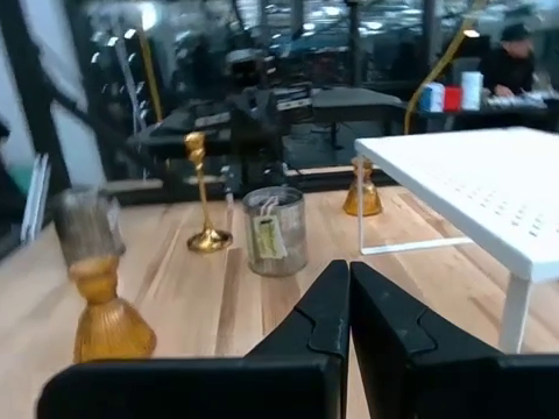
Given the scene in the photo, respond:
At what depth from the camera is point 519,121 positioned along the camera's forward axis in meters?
2.46

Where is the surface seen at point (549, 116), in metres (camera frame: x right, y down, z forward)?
(1.862, -0.643, 2.427)

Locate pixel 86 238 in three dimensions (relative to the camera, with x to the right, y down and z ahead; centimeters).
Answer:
(-24.8, 3.7, 52.0)

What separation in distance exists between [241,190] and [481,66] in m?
2.40

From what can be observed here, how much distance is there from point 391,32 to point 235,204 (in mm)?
3086

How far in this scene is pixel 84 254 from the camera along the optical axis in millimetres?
526

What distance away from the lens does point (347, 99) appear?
1.14 meters

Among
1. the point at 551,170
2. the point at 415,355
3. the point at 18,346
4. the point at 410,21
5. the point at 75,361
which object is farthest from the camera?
the point at 410,21

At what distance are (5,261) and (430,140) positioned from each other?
0.60m

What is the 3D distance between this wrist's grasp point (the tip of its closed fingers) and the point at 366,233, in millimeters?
473

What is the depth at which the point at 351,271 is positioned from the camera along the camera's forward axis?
95mm

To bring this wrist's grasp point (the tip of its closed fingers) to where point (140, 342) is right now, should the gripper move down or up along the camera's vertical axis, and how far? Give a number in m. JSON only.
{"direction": "down", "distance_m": 0.102}

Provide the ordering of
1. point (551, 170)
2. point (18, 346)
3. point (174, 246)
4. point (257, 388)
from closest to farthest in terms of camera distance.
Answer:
point (257, 388)
point (551, 170)
point (18, 346)
point (174, 246)

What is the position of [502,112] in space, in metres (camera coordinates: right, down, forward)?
(1.420, -0.621, 2.273)

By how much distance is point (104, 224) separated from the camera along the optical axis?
0.53 meters

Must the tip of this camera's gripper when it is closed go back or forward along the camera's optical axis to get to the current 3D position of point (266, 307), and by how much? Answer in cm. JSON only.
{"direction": "forward", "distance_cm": 30.5}

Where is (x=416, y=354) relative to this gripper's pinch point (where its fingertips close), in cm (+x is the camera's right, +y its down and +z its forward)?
(-0.1, 0.3, -5.1)

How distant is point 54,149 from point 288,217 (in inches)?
18.87

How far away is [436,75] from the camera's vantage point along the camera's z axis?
249.5cm

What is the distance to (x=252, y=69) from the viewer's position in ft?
1.87

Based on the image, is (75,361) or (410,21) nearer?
(75,361)

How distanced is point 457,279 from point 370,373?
15.80 inches

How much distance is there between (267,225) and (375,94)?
0.92 m

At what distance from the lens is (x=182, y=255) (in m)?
0.55

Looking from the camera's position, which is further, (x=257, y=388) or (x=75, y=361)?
(x=75, y=361)

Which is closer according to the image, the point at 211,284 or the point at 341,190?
the point at 211,284

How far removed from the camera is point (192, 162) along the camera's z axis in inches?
21.08
